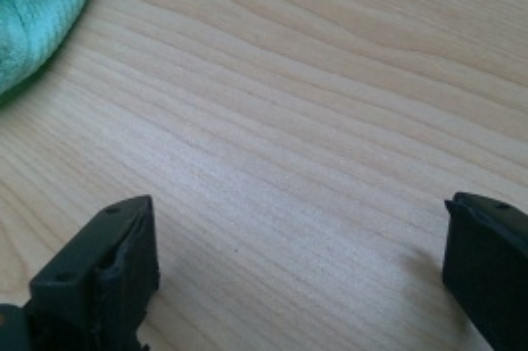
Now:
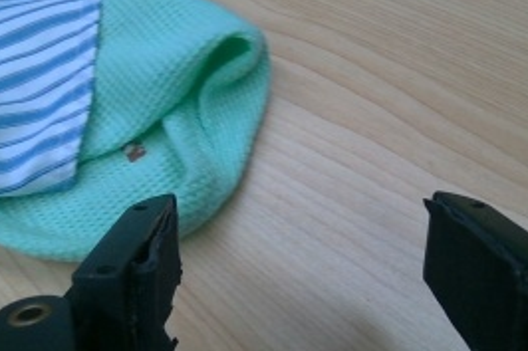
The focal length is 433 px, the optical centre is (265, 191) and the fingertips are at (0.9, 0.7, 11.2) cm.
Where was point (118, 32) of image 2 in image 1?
out of view
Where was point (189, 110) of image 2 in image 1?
out of view
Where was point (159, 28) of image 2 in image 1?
out of view
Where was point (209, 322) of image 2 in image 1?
[0, 192]
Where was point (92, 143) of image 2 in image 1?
out of view
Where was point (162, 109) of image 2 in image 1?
out of view
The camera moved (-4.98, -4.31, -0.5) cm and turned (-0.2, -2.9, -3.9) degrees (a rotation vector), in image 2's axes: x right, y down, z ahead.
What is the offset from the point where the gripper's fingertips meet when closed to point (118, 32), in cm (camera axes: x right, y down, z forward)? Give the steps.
Match in image 1: out of view, so can't triangulate
Depth ≈ 15.4 cm
Right of the camera = (x − centre x) × depth ÷ focal length = (118 − 265) × 15.4 ÷ 433 = -5.2 cm
Down from the camera = (y − centre y) × depth ÷ focal length = (32 − 191) × 15.4 ÷ 433 = -5.7 cm
From the fingertips = (right, down, depth) − fingertips = (-5.2, -5.7, 15.4) − (0.9, 0.7, 11.2) = (-6.1, -6.4, 4.2) cm
Between the fingers? no
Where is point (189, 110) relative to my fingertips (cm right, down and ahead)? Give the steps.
Match in image 1: out of view, so can't triangulate
Depth ≈ 15.4 cm
Right of the camera = (x − centre x) × depth ÷ focal length = (189 − 265) × 15.4 ÷ 433 = -2.7 cm
Down from the camera = (y − centre y) × depth ÷ focal length = (110 − 191) × 15.4 ÷ 433 = -2.9 cm
From the fingertips = (right, down, depth) − fingertips = (-2.7, -2.9, 15.4) − (0.9, 0.7, 11.2) = (-3.6, -3.6, 4.2) cm
Between the fingers? no
